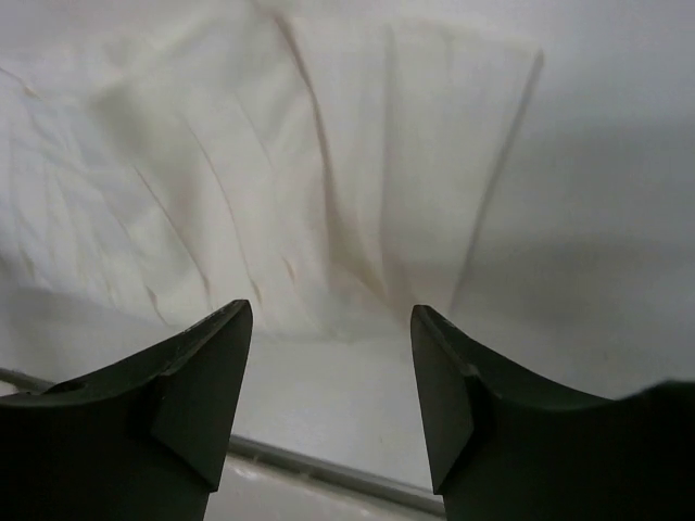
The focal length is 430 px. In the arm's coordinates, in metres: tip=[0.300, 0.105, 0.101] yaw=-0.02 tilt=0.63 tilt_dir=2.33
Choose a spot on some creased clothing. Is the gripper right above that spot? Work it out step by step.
Creased clothing: pixel (304, 183)
Where the gripper would land: (416, 230)
Gap right in the picture ≈ -0.066 m
Gap up in the picture ≈ 0.017 m
Picture right, in the arm's axes = (cos(yaw), sin(yaw)) = (cos(-0.02), sin(-0.02)) = (1.000, -0.020)
Picture up, in the arm's axes = (-sin(yaw), cos(yaw)) = (0.020, 1.000)
Move = gap right × picture right + gap up × picture up = -0.066 × (1.000, -0.020) + 0.017 × (0.020, 1.000) = (-0.066, 0.018) m
Goal = tip + move = (0.300, 0.105) + (-0.066, 0.018) = (0.234, 0.123) m
Distance to move = √((-0.066)² + 0.018²) = 0.068 m
Lined up (within 0.02 m)? 0.068 ≥ 0.02, so no
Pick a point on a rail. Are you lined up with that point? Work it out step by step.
Rail: pixel (325, 466)
Where the gripper would land: (416, 230)
Gap right in the picture ≈ -0.064 m
Gap up in the picture ≈ -0.225 m
Picture right, in the arm's axes = (cos(yaw), sin(yaw)) = (cos(-0.02), sin(-0.02)) = (1.000, -0.020)
Picture up, in the arm's axes = (-sin(yaw), cos(yaw)) = (0.020, 1.000)
Move = gap right × picture right + gap up × picture up = -0.064 × (1.000, -0.020) + (-0.225) × (0.020, 1.000) = (-0.069, -0.224) m
Goal = tip + move = (0.300, 0.105) + (-0.069, -0.224) = (0.231, -0.119) m
Distance to move = √((-0.069)² + (-0.224)²) = 0.234 m
Lined up (within 0.02 m)? 0.234 ≥ 0.02, so no
